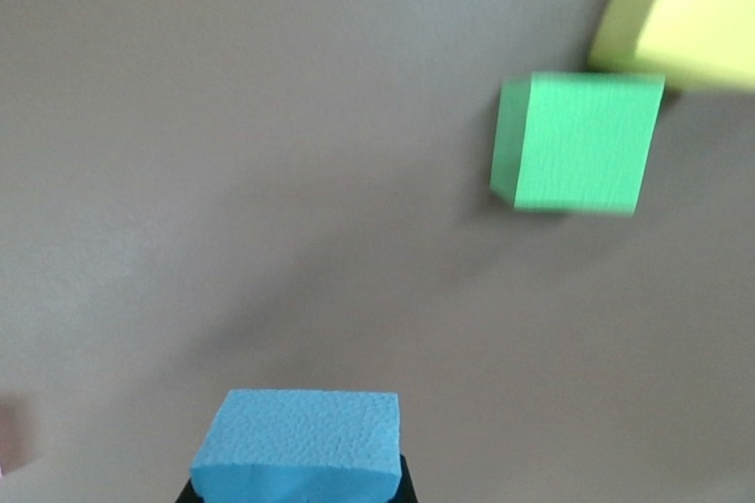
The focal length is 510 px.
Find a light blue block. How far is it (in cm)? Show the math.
Location: (296, 469)
Endpoints: (203, 499), (390, 499)
Size in the image = 390 - 203 = 187 px
True size ~ 4.8 cm
Depth = focal length * true size / size in the image = 510 * 4.8 / 187 = 13.1 cm
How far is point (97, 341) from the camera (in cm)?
37.3
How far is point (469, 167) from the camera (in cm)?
31.1
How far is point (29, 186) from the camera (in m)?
0.337
